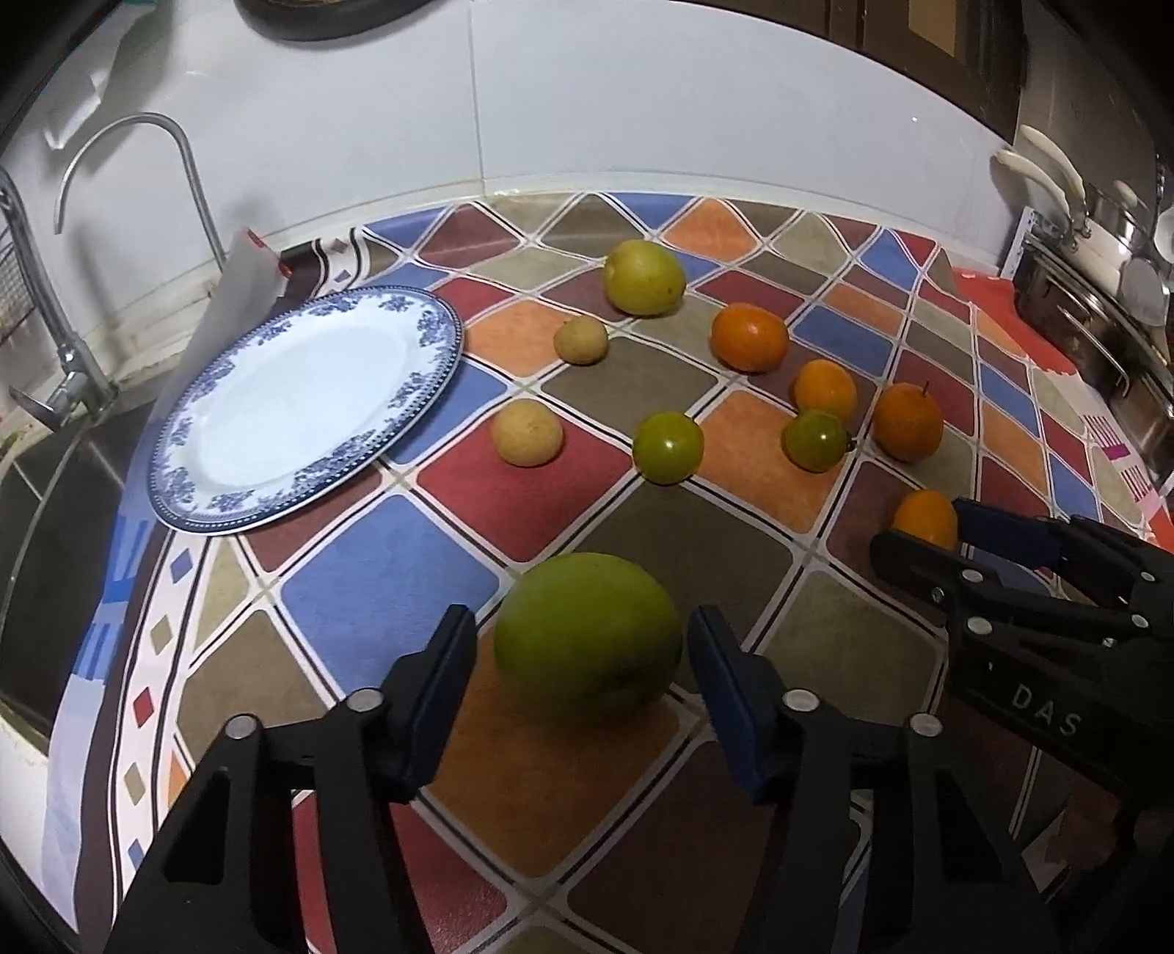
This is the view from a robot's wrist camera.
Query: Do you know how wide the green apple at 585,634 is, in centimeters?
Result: 4.8cm
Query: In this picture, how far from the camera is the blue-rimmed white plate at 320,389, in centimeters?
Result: 22.7cm
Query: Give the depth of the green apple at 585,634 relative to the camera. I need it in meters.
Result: 0.099m
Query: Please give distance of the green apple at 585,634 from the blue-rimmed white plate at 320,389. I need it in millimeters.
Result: 221mm
